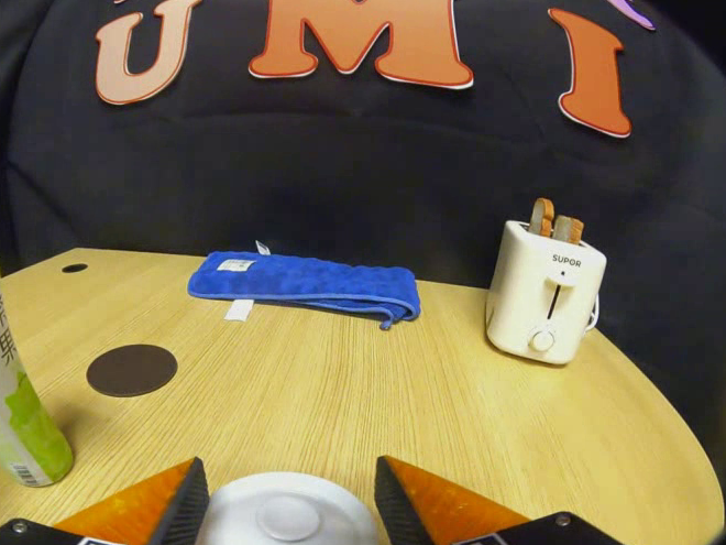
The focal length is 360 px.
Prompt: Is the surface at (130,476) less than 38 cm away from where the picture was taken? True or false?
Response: True.

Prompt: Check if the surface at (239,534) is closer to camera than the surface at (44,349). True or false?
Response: True.

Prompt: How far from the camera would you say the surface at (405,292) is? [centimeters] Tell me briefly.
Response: About 54.0 cm.

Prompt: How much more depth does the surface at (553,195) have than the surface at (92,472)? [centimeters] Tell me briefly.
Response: By about 40.9 cm.

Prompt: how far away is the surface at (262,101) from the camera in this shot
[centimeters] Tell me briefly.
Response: The surface at (262,101) sits about 54.2 cm away.

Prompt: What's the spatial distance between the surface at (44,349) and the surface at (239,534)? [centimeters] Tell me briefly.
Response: About 36.4 cm apart.

